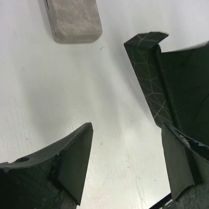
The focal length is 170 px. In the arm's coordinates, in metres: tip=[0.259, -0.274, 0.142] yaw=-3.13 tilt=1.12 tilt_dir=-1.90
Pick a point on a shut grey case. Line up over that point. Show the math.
Shut grey case: pixel (73, 19)
Going straight down, the gripper lands at: (78, 126)
Offset right in the image ≈ -0.024 m
Offset up in the image ≈ 0.142 m
Image right, in the arm's axes = (cos(yaw), sin(yaw)) = (cos(-3.13), sin(-3.13)) = (-1.000, -0.012)
Image up, in the arm's axes = (-sin(yaw), cos(yaw)) = (0.012, -1.000)
Move = offset right × image right + offset up × image up = -0.024 × (-1.000, -0.012) + 0.142 × (0.012, -1.000) = (0.026, -0.142) m
Goal = tip + move = (0.259, -0.274) + (0.026, -0.142) = (0.285, -0.416) m
Length of the move = √(0.026² + (-0.142)²) = 0.144 m
Lined up before the move (within 0.02 m)? 0.144 ≥ 0.02, so no
